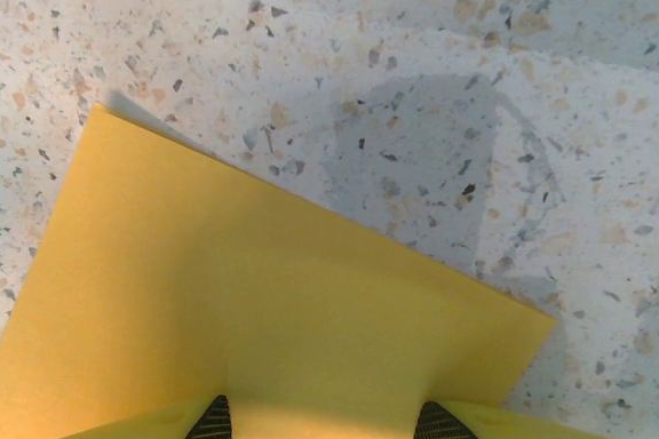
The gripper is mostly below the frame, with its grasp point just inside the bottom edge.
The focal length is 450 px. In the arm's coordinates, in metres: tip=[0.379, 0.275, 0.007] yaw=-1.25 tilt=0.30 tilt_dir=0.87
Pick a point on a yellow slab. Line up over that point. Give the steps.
Yellow slab: at (185, 280)
Going straight down, the gripper lands at: (329, 417)
Gap right in the image ≈ -0.029 m
Gap up in the image ≈ 0.029 m
Image right, in the arm's axes = (cos(yaw), sin(yaw)) = (cos(-1.25), sin(-1.25)) = (0.315, -0.949)
Image up, in the arm's axes = (-sin(yaw), cos(yaw)) = (0.949, 0.315)
Move = gap right · image right + gap up · image up = -0.029 · (0.315, -0.949) + 0.029 · (0.949, 0.315) = (0.018, 0.037) m
Goal = tip + move = (0.379, 0.275) + (0.018, 0.037) = (0.397, 0.312) m
Distance to move = √(0.018² + 0.037²) = 0.041 m
Lined up before moving (within 0.02 m)? 0.041 ≥ 0.02, so no
